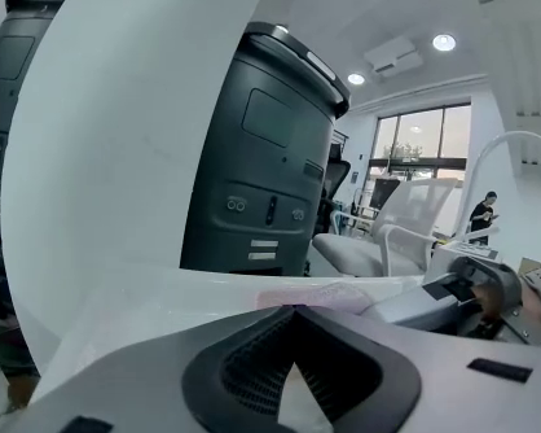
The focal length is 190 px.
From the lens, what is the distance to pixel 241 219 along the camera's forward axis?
0.533 meters

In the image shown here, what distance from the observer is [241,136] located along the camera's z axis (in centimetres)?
47.9

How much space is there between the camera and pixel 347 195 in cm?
679.4

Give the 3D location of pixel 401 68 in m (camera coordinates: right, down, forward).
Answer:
(3.637, -4.215, 3.946)

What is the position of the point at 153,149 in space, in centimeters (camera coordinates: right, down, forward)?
(-21.4, -11.9, 32.0)

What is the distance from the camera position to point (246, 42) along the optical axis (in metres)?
0.412

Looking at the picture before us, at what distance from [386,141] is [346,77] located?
2.591 metres

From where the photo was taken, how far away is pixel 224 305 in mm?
172

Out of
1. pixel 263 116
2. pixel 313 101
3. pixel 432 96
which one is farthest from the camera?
pixel 432 96

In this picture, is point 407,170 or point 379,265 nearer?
point 379,265

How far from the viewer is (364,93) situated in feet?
17.900

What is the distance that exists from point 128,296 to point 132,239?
0.789 ft

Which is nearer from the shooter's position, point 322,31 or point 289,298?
point 289,298

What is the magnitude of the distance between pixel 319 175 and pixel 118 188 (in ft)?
1.948

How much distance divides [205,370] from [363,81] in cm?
716.9

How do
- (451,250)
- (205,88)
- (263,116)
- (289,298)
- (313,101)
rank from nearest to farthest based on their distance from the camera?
(289,298), (451,250), (205,88), (263,116), (313,101)

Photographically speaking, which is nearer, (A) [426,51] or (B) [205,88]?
(B) [205,88]

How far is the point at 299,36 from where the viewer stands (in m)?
4.114

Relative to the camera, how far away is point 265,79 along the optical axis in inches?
18.59

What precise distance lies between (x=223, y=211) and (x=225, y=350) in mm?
453

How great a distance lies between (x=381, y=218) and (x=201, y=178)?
3.478ft

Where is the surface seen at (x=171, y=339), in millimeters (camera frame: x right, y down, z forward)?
(-42, 50, 70)

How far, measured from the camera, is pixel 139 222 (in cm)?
33.4
